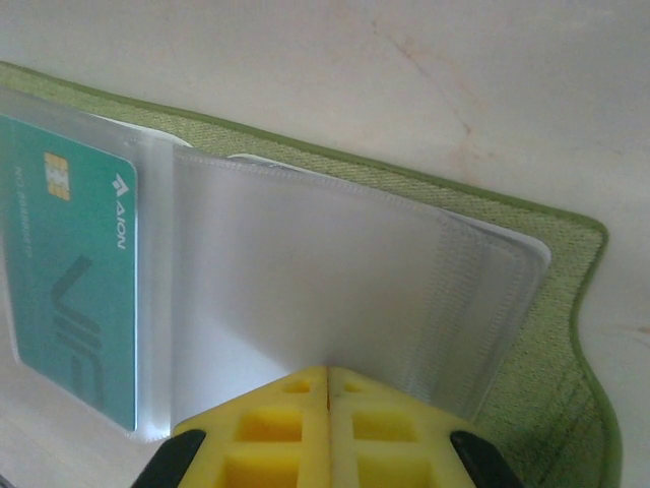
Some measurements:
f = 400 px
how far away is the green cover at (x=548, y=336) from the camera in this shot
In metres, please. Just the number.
0.073

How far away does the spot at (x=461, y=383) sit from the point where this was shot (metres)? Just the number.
0.083

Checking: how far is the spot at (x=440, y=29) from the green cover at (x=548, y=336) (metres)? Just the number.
0.058

